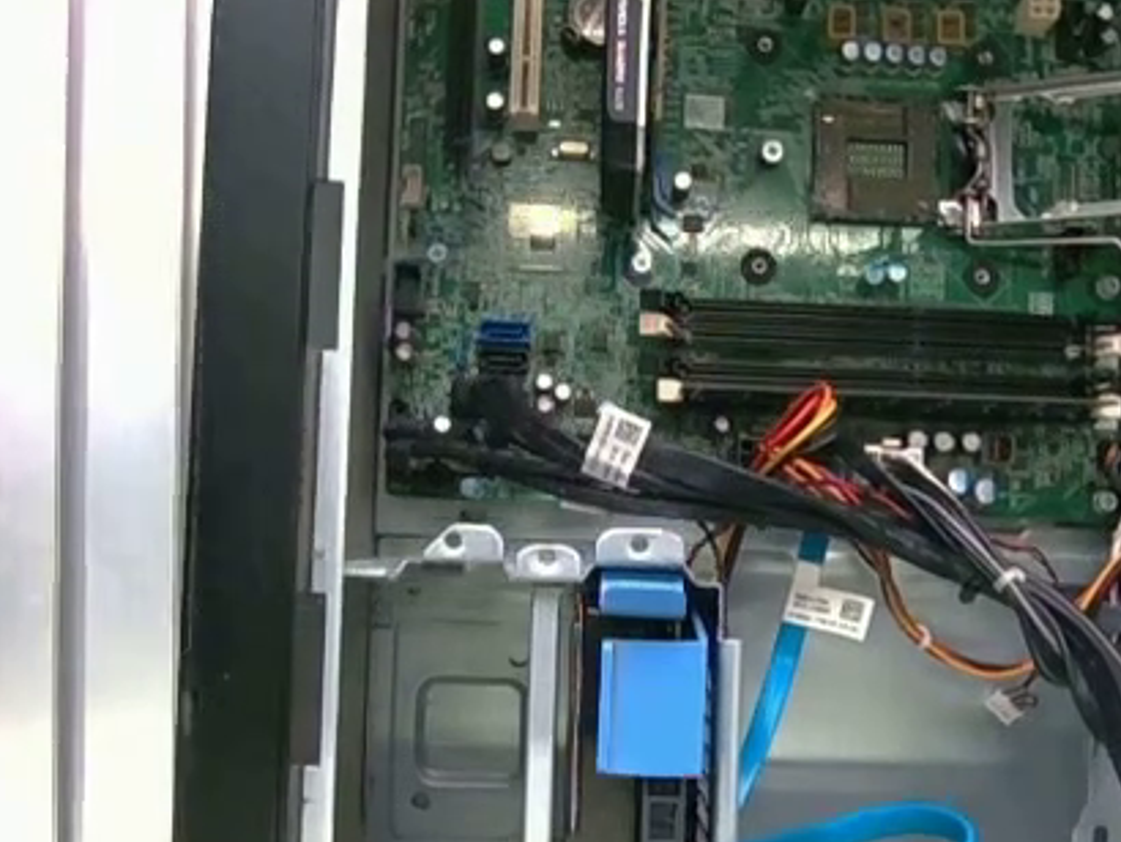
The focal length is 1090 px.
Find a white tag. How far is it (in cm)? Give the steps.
Pixel: (613, 455)
Endpoints: (604, 479), (626, 414)
Span in the image = √((626 − 604)² + (479 − 414)²) = 69 px
Actual span ≈ 1.9 cm
Depth = focal length × actual span ÷ span in the image = 1090 × 1.9 ÷ 69 = 30.0 cm
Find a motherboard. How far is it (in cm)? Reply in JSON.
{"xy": [714, 173], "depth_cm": 35.7}
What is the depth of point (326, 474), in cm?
19.9
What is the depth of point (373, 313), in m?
0.333
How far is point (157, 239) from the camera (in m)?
0.365
